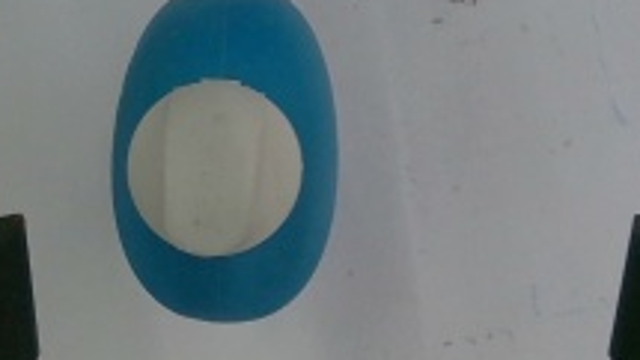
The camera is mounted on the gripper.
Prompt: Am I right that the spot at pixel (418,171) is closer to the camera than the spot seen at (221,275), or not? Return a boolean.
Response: False

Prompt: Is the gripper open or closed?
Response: The gripper is open, with its two dark fingers far apart.

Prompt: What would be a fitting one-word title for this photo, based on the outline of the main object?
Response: Oval

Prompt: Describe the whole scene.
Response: A smooth blue object with a rounded outline and a pale circular area on it sits on a whitish surface with faint marks and scuffs. Dark gripper fingers show at the lower left and lower right edges of the view.

